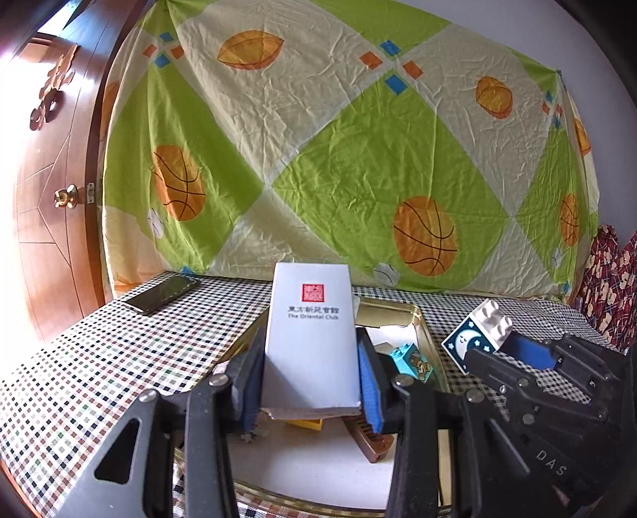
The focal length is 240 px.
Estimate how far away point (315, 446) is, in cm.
15.5
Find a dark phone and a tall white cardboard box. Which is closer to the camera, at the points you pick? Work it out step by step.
Dark phone: pixel (149, 301), depth ≈ 35.1 cm
Tall white cardboard box: pixel (310, 369), depth ≈ 9.6 cm
Compare the depths: 9.6 < 35.1
Closer to the camera: tall white cardboard box
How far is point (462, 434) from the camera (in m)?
0.053
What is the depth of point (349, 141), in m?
0.390
